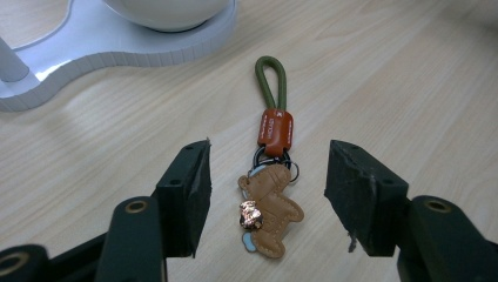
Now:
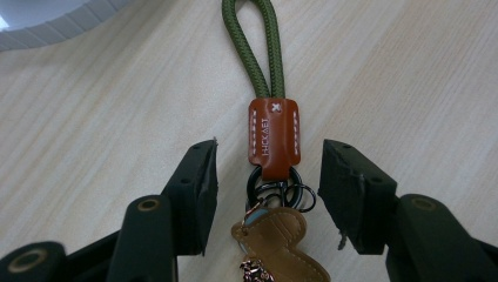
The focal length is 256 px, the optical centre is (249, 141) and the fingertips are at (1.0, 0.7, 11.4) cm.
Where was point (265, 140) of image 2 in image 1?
[270, 129]
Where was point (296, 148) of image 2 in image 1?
[289, 140]
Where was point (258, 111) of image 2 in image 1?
[268, 115]
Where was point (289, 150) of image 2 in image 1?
[284, 139]
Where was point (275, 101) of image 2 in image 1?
[279, 111]
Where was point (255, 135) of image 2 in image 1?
[264, 129]
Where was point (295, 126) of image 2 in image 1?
[290, 128]
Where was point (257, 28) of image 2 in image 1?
[274, 80]
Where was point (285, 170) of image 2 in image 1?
[281, 150]
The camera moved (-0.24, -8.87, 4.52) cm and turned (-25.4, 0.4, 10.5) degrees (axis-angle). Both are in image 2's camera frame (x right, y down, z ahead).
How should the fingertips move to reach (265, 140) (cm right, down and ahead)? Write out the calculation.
Match in image 1: (270, 129)
Lens distortion: small
Without the rotation = (270, 129) rotated by (25.4, -0.4, -10.5) degrees = (257, 1)
Shift in y = 1 − 140 = -139 px
Pixels from centre = 1 − 141 = -140 px
Depth = (focal length × move down − pixels from centre × move ahead) ÷ shift = (256 × (-8.87) − (-140) × 4.52) ÷ (-139) = (-2270.72 − (-632.8)) ÷ (-139) = -1637.92 ÷ (-139) = 11.8 cm
Right of the camera = (x − centre x) × depth ÷ focal length = (265 − 249) × 11.8 ÷ 256 = 0.7 cm
Down from the camera = (y − centre y) × depth ÷ focal length = (140 − 141) × 11.8 ÷ 256 = 0.0 cm
From the fingertips = (right, down, depth) − fingertips = (0.7, 0.0, 11.8) − (1.0, 0.7, 11.4) = (-0.3, -0.7, 0.4) cm
If I closed now, would that point be between the fingertips? maybe
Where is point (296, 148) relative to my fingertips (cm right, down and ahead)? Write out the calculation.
Match in image 1: (289, 140)
Lens distortion: small
Without the rotation = (289, 140) rotated by (25.4, -0.4, -10.5) degrees = (279, 10)
Shift in y = 10 − 148 = -138 px
Pixels from centre = 10 − 141 = -131 px
Depth = (focal length × move down − pixels from centre × move ahead) ÷ shift = (256 × (-8.87) − (-131) × 4.52) ÷ (-138) = (-2270.72 − (-592.12)) ÷ (-138) = -1678.6 ÷ (-138) = 12.2 cm
Right of the camera = (x − centre x) × depth ÷ focal length = (296 − 249) × 12.2 ÷ 256 = 2.2 cm
Down from the camera = (y − centre y) × depth ÷ focal length = (148 − 141) × 12.2 ÷ 256 = 0.3 cm
From the fingertips = (right, down, depth) − fingertips = (2.2, 0.3, 12.2) − (1.0, 0.7, 11.4) = (1.2, -0.4, 0.8) cm
If I closed now, would that point be between the fingertips? maybe
